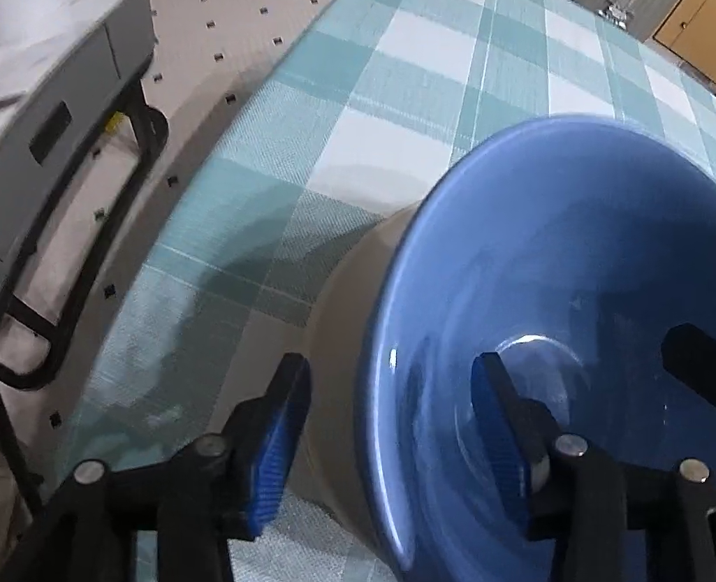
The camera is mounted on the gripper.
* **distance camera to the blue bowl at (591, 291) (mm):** 154
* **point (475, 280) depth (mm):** 131
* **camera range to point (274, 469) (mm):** 82
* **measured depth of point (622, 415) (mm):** 152
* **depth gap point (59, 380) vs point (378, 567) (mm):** 377
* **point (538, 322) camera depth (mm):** 158
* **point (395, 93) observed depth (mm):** 271
